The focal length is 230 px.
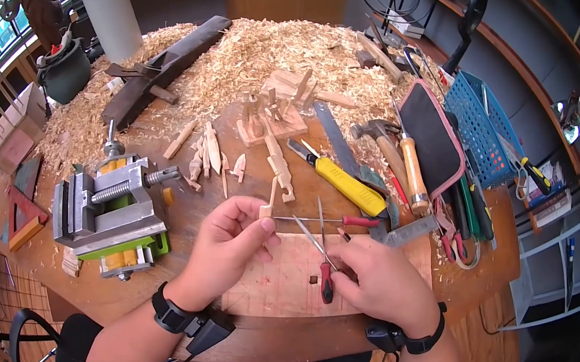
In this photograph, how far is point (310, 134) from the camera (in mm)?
395

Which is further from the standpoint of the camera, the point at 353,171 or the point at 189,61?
the point at 189,61

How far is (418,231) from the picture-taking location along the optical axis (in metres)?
0.320

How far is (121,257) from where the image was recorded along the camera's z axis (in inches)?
8.78

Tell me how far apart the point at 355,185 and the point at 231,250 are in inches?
8.16

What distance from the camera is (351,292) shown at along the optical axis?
0.231 m

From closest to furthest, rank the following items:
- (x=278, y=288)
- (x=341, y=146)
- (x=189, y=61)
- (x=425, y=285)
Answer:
(x=425, y=285) → (x=278, y=288) → (x=341, y=146) → (x=189, y=61)

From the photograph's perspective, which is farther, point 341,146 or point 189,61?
point 189,61

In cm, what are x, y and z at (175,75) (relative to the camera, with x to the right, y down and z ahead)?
(-25.2, -23.9, 42.5)

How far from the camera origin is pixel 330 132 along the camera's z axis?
1.298 feet

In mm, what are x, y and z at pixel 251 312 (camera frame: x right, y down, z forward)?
(-47, 170, 256)

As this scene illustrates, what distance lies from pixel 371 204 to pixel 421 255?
5.01 inches

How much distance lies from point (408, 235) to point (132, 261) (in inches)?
15.59

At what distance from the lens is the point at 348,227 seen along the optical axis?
13.07 inches

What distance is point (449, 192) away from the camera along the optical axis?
1.203 ft

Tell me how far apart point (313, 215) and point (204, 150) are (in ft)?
0.667

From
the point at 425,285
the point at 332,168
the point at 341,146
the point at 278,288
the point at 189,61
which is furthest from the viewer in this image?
the point at 189,61

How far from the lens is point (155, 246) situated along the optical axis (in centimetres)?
27.4

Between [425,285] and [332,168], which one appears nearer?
[425,285]

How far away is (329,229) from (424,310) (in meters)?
0.179

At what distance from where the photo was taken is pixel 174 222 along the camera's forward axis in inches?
12.05

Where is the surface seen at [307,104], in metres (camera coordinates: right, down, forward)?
(0.034, -0.147, 0.424)

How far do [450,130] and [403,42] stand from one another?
0.528 meters
